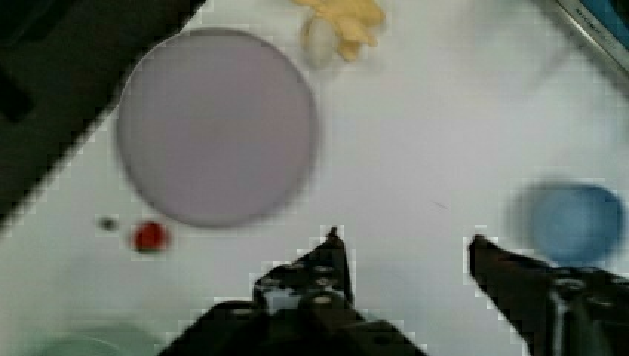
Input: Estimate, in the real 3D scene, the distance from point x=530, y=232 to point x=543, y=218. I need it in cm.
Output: Approx. 2.2 cm
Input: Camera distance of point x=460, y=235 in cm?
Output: Approx. 53.5 cm
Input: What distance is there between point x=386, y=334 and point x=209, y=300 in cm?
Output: Approx. 48.1 cm
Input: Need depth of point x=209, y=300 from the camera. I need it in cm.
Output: Approx. 53.1 cm
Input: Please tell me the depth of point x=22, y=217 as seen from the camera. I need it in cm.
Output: Approx. 53.1 cm
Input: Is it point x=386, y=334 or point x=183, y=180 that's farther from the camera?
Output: Point x=183, y=180
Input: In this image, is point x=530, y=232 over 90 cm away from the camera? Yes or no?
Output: No
